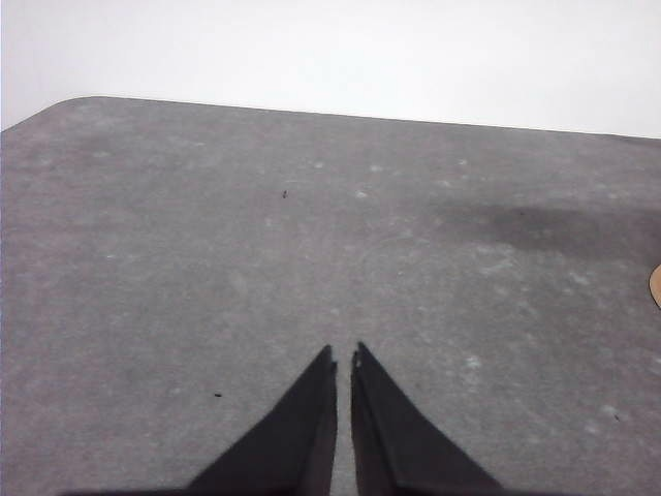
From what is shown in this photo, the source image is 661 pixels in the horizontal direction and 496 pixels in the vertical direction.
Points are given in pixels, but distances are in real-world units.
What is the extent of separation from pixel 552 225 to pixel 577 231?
0.023 meters

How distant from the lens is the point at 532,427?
0.832 feet

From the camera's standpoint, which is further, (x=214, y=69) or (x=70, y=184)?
(x=214, y=69)

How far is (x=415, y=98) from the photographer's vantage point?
26.92 inches

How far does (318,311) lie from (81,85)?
0.580m

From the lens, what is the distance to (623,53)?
2.119 ft

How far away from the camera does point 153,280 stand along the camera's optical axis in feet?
1.098

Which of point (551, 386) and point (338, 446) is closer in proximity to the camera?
point (338, 446)

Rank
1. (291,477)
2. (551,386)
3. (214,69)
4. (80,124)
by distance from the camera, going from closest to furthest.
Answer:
1. (291,477)
2. (551,386)
3. (80,124)
4. (214,69)

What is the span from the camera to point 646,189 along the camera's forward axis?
54.4 centimetres

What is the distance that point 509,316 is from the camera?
1.088 ft

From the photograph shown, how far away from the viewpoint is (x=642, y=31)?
630 millimetres

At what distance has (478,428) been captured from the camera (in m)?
0.250

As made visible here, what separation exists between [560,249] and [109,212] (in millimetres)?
396

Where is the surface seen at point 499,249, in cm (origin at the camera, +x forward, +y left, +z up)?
(40.9, -13.5, -0.2)

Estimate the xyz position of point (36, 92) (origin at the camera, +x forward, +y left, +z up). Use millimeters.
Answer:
(685, 447, 225)

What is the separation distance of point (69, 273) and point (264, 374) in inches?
6.75

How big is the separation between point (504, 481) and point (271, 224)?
0.270m

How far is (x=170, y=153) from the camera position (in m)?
0.532

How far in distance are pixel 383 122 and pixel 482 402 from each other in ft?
1.660

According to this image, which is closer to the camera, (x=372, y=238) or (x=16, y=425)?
(x=16, y=425)

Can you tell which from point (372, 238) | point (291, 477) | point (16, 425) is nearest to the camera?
point (291, 477)

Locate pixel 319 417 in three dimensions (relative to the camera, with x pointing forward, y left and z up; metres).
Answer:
(0.088, 0.005, -0.032)
